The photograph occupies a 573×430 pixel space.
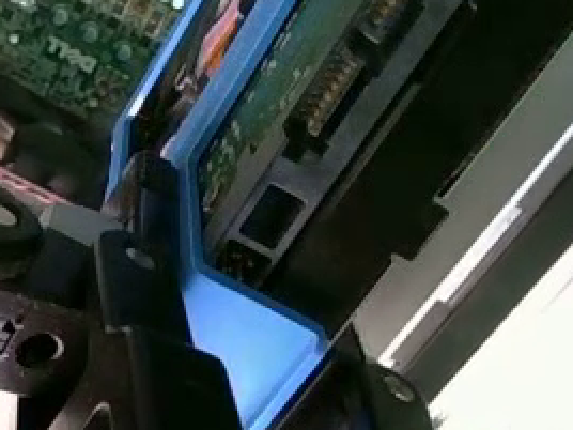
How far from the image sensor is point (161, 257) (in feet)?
0.408

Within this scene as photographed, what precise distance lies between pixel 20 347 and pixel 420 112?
0.067 metres

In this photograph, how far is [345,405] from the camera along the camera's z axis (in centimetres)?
13.0

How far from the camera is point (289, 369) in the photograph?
13.3cm

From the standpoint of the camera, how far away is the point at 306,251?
0.136m

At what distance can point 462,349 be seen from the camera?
1.087 feet

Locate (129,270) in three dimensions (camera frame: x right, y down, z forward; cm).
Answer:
(-2.2, 0.8, 11.8)

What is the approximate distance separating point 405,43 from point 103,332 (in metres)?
0.060

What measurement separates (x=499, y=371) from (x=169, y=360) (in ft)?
1.602

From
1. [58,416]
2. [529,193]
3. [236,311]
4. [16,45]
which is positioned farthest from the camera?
[16,45]

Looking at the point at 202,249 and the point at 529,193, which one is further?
the point at 529,193

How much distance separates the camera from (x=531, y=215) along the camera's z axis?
314mm

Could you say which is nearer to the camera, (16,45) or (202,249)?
(202,249)

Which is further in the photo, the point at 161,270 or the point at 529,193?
the point at 529,193

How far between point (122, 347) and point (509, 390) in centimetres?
50.1

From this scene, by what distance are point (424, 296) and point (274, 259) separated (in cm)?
20.8

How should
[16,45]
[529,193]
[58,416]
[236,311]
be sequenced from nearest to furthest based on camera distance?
[58,416]
[236,311]
[529,193]
[16,45]

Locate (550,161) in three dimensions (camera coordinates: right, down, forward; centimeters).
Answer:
(9.0, -1.7, 31.0)

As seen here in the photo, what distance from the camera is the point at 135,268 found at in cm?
11.9

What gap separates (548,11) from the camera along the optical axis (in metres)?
0.122

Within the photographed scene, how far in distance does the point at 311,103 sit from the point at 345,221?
0.062ft

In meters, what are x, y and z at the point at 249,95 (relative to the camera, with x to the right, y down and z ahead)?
(-0.007, -0.021, 0.152)

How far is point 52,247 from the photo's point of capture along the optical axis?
0.118 metres
